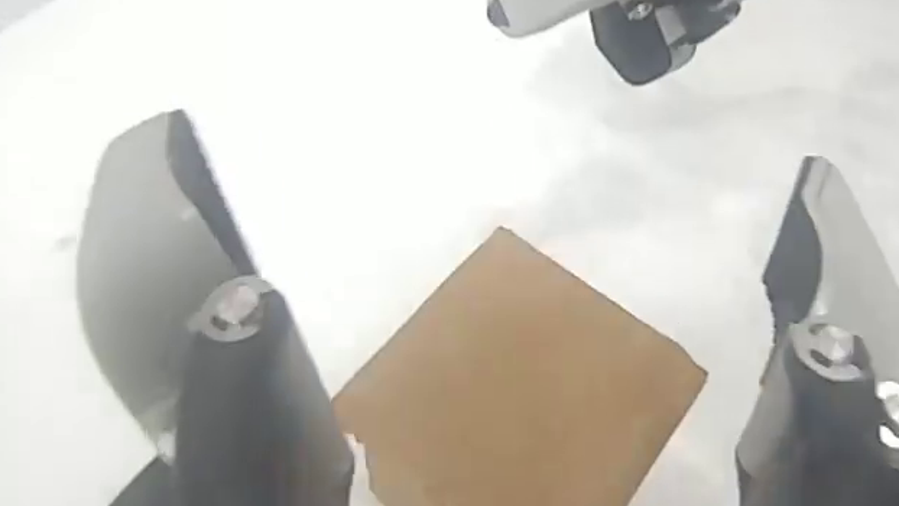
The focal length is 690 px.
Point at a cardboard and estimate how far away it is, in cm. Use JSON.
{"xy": [521, 408], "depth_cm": 19.7}
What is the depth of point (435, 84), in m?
0.397
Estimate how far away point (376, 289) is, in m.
0.314
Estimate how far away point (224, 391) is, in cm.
7.7
